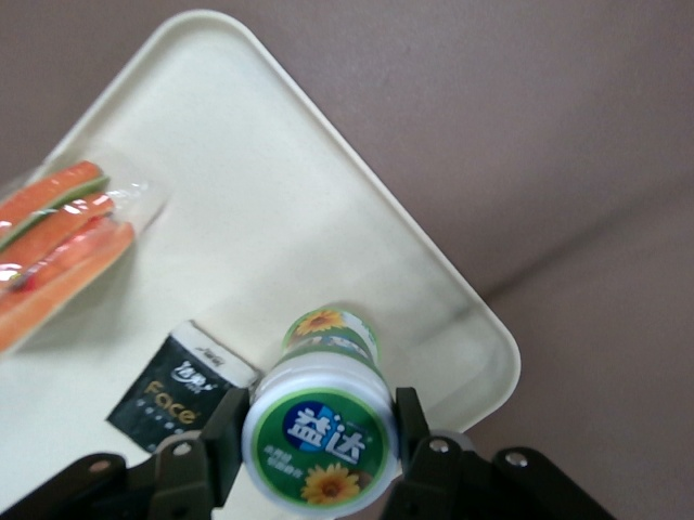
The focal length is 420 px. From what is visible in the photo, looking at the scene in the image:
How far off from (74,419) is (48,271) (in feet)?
0.45

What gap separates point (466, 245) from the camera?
0.23 metres

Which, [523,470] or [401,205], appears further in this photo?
[401,205]

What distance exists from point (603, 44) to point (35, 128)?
30.4cm

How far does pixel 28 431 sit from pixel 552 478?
329 millimetres

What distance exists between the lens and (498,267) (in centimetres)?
22.8

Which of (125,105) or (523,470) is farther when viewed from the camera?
(125,105)

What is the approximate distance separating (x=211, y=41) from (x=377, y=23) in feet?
0.28

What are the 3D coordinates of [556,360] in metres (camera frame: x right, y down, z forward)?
(0.117, 0.057, 0.237)

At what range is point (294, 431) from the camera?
0.448 feet

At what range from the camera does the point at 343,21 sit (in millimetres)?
208

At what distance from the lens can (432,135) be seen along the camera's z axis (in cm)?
21.6

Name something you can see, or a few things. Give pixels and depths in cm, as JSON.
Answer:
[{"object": "packet", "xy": [179, 386], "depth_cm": 22.9}, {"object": "tray", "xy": [324, 206], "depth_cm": 22.7}]

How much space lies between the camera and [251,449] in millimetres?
137

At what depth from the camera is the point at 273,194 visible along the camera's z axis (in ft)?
0.75

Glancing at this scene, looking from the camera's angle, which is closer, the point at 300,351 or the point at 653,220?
the point at 300,351

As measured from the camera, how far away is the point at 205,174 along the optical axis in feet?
0.75

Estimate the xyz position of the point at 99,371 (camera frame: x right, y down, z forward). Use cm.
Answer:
(-16.1, 7.0, 26.3)
